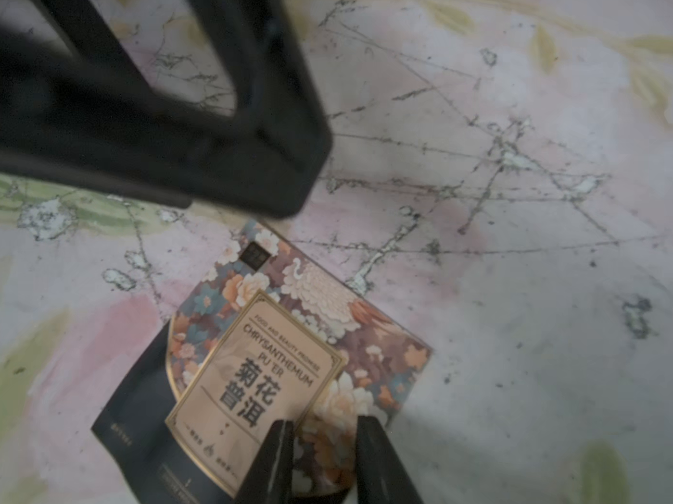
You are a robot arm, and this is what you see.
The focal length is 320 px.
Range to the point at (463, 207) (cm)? about 12.5cm
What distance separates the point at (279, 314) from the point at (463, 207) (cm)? about 7.8cm
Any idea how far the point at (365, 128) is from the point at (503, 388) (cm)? about 10.4cm
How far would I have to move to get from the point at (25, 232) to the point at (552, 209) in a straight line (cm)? about 21.3cm
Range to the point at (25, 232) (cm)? about 13.2cm
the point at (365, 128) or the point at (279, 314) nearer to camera the point at (279, 314)
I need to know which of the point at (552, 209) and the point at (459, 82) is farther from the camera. the point at (459, 82)
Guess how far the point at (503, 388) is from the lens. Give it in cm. about 10.4cm
